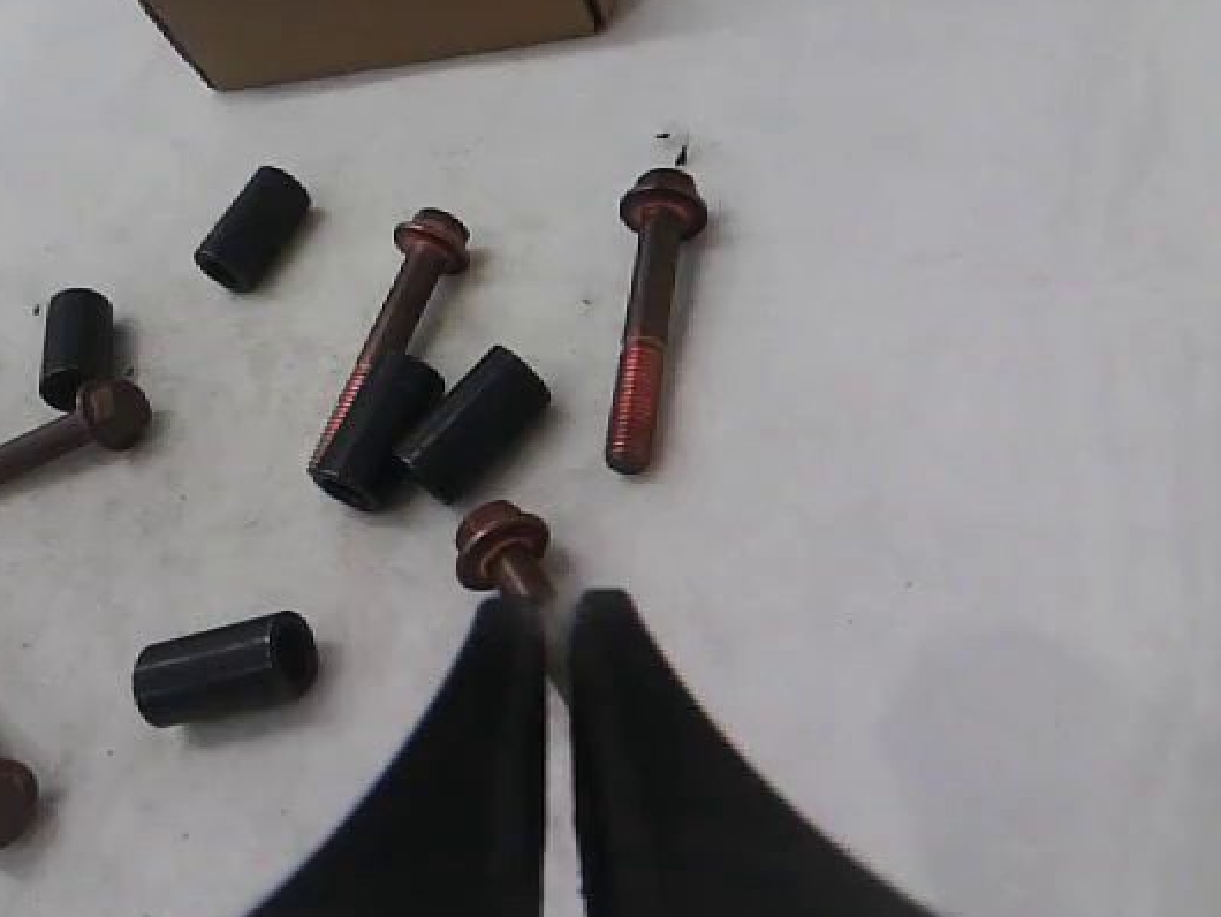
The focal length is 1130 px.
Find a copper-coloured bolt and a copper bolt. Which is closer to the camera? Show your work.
Copper-coloured bolt: pixel (664, 210), depth ≈ 26.5 cm
Copper bolt: pixel (501, 537), depth ≈ 22.6 cm
Depths: 22.6 < 26.5
Closer to the camera: copper bolt
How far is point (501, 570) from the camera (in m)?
0.224
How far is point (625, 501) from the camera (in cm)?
23.2
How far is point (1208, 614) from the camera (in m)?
0.179
